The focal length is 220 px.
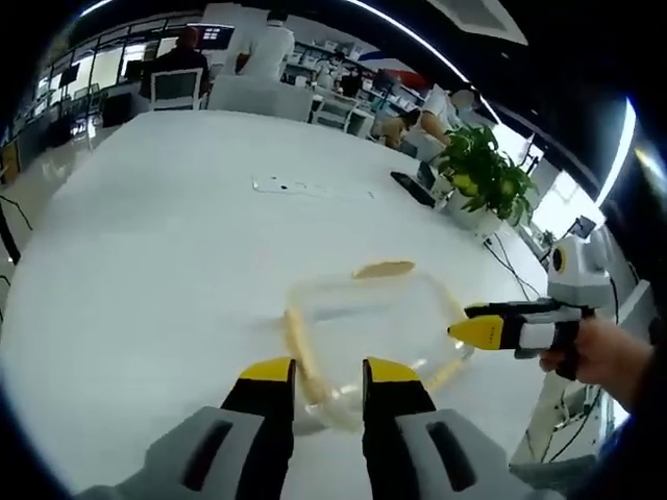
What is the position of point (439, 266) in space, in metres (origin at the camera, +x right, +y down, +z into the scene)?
(0.209, 0.014, 0.386)

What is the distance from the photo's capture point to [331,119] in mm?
2563

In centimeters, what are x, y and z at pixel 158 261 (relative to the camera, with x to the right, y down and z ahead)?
(-18.8, 0.4, 18.9)

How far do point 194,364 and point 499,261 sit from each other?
812 millimetres

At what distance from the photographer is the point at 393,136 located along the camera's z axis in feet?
6.599

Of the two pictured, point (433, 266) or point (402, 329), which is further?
point (433, 266)

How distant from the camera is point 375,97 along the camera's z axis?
11.325 feet

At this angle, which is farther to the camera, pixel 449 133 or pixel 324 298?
pixel 449 133

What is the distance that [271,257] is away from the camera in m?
0.255

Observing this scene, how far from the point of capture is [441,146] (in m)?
1.146

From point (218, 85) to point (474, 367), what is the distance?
44.25 inches

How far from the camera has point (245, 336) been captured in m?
0.181

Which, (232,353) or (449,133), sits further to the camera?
(449,133)

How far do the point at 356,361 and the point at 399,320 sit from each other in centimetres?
8.7

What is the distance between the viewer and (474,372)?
23.5 centimetres

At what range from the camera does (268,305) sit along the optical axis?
0.212 m

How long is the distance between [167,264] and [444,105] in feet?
5.588
